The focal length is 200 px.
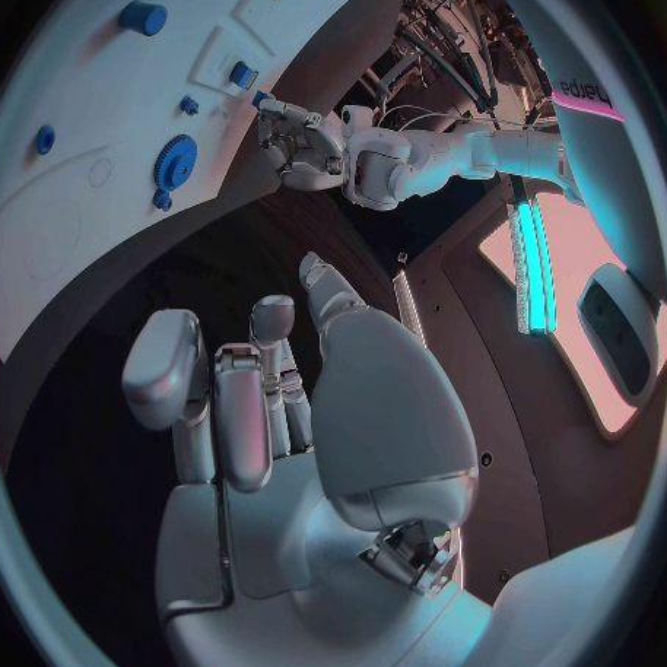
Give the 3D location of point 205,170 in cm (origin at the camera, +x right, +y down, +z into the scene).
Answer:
(-19.4, -20.3, 22.4)

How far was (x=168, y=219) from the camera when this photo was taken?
0.739ft

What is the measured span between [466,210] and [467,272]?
44.42 inches

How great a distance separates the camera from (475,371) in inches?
57.20

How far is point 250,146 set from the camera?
0.303 meters

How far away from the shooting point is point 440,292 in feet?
7.113

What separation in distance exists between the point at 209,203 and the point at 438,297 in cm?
237.8

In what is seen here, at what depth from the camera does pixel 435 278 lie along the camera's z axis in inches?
92.08

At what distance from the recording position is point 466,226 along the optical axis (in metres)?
2.282

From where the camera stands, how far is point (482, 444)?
116.5 centimetres

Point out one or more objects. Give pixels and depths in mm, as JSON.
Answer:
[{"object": "gear", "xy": [175, 162], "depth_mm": 144}]

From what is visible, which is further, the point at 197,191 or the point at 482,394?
the point at 482,394

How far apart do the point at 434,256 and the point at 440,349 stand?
1.293 metres

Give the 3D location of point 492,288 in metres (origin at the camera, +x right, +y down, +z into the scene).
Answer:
(1.617, -0.369, 1.619)

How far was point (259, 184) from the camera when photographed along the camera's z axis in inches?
19.32

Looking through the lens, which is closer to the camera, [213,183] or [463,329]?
[213,183]

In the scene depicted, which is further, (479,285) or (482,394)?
(479,285)

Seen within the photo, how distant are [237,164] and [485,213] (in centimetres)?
306.4
